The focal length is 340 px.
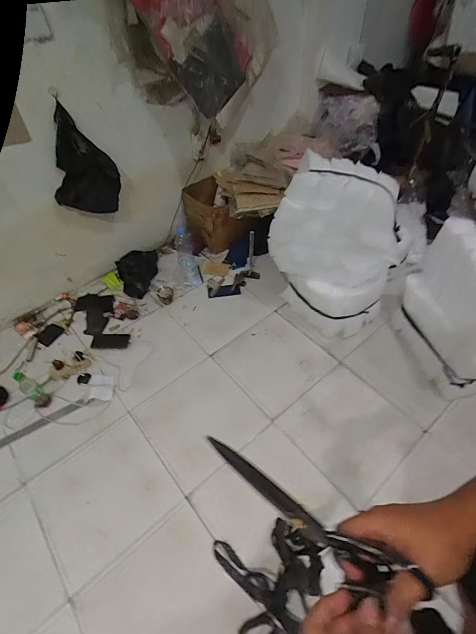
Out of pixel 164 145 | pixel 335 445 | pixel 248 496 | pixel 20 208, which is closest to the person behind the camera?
pixel 248 496

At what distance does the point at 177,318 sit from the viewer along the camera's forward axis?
5.259 ft

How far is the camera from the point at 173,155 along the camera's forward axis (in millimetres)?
1575

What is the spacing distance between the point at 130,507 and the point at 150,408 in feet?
1.113

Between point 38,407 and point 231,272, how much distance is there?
1056 mm

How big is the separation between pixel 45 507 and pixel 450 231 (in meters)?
1.658

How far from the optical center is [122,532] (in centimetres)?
105.1

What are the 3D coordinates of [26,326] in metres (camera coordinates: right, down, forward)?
(-0.979, 0.045, 1.561)

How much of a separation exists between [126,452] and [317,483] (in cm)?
67.3

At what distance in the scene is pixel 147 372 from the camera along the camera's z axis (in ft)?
4.613

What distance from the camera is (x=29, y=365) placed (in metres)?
1.427

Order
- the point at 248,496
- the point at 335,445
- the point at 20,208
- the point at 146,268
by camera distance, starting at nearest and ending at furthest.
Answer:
1. the point at 248,496
2. the point at 335,445
3. the point at 20,208
4. the point at 146,268

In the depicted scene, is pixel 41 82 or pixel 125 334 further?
pixel 125 334

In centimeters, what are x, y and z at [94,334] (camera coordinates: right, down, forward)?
(-65.1, 8.1, 153.1)

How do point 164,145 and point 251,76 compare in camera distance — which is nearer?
point 251,76

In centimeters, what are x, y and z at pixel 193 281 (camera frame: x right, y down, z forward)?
(-23.1, -18.3, 173.7)

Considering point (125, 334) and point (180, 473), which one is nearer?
point (180, 473)

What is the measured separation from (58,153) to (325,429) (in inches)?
58.37

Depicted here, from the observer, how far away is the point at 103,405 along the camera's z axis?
1299 mm

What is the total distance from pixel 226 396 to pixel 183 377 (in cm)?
20.0

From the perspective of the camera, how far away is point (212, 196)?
180.9 centimetres

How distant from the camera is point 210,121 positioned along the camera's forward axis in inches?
55.84

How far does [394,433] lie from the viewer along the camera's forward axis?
1.251m
